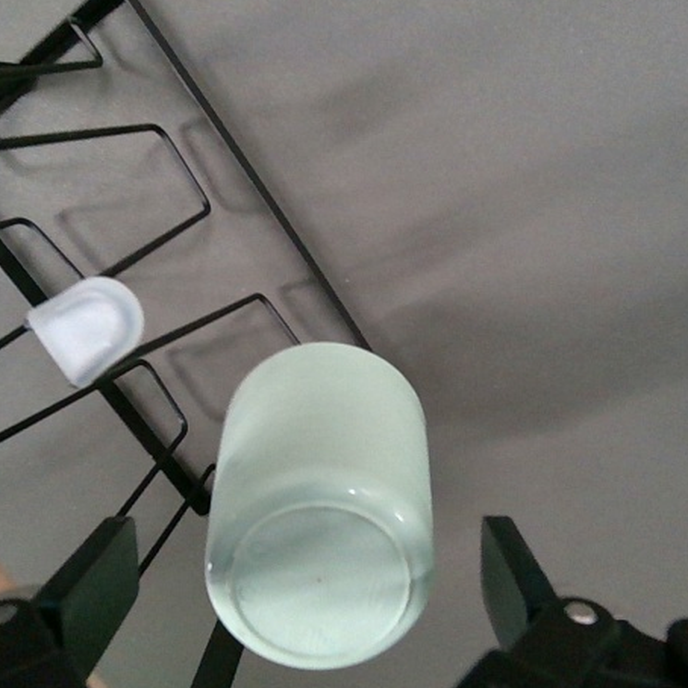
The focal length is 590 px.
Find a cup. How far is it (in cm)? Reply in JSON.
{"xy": [320, 532], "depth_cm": 14.9}
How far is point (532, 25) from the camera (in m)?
0.24
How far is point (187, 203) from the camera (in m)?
0.28
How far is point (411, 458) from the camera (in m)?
0.17
